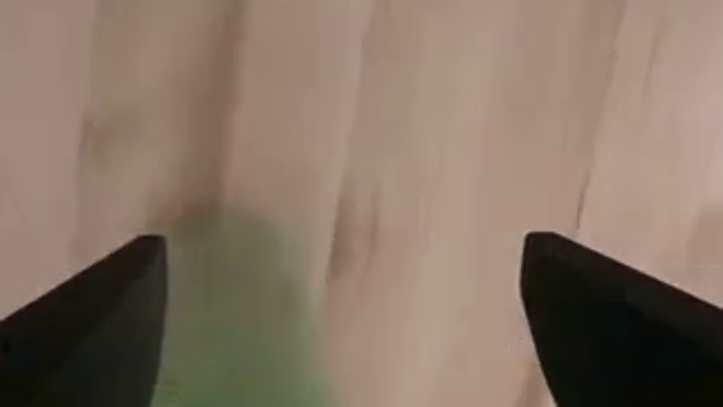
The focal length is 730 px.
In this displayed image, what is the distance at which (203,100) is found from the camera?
0.786 ft

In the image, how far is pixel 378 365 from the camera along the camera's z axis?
28.2cm

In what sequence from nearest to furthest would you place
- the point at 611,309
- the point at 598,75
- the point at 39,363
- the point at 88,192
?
the point at 39,363, the point at 611,309, the point at 88,192, the point at 598,75

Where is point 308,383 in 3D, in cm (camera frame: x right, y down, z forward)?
(-2.1, 6.7, 27.8)

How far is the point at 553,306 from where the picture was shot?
10.0 cm

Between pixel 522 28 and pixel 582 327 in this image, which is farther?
pixel 522 28

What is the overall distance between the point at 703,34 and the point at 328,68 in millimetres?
136

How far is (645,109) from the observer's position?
0.272 m

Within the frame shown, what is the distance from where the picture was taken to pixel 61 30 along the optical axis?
0.224 metres

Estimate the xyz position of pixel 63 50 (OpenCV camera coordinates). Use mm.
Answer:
(-98, -50, 226)

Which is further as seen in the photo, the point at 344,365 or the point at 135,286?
the point at 344,365

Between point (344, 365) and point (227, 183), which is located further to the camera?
point (344, 365)

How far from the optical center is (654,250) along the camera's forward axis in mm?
290

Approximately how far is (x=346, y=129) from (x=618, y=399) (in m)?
0.176

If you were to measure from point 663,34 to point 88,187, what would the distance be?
0.685 ft

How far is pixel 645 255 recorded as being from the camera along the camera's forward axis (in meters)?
0.290

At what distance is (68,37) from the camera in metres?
0.225

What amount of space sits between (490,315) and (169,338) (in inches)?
4.72

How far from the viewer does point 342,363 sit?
0.279m

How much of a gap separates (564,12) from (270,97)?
107 millimetres

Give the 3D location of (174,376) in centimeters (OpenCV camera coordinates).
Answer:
(-6.9, 6.3, 26.7)

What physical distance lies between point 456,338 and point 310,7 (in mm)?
135

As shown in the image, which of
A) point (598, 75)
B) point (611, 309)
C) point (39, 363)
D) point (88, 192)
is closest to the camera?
point (39, 363)
